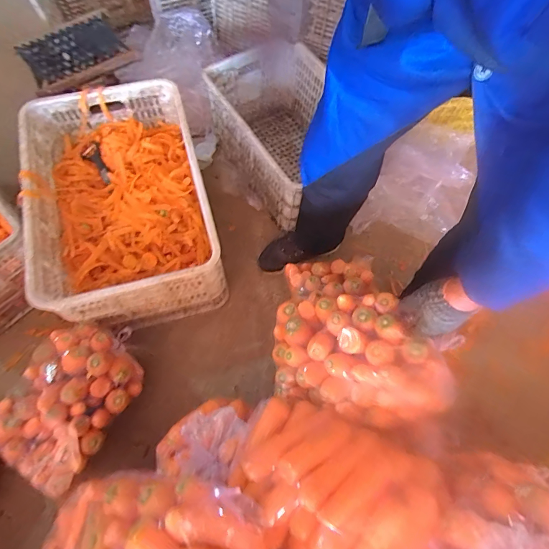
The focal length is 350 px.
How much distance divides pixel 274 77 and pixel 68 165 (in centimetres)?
73.8

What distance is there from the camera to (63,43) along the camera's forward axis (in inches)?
42.18

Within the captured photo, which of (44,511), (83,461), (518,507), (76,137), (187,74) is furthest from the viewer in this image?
(187,74)

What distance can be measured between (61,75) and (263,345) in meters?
1.021

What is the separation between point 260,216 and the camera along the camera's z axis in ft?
4.050

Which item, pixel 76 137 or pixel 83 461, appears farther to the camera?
pixel 76 137

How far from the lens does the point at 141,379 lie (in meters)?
0.894

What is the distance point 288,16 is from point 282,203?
0.481 meters

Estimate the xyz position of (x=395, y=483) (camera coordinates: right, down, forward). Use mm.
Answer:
(192, 332, 557)

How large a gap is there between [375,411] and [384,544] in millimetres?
196

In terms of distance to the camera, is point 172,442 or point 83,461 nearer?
point 172,442

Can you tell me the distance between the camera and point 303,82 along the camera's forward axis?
4.053 feet

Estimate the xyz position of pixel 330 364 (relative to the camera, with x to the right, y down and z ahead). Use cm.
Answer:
(10.5, 16.8, 65.5)

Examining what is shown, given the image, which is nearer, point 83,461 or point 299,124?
point 83,461

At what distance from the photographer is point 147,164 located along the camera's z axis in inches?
41.14

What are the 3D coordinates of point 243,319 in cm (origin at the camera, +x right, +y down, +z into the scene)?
(-9.5, 14.0, 108.6)

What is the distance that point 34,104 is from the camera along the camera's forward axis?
0.942 metres

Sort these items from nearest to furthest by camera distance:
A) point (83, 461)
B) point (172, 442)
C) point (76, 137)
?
1. point (172, 442)
2. point (83, 461)
3. point (76, 137)

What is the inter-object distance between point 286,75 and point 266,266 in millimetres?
688

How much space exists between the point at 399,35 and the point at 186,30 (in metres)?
1.101

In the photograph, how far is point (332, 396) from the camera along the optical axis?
2.165ft

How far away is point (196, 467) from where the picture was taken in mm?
665

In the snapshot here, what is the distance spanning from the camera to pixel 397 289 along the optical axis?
1189mm
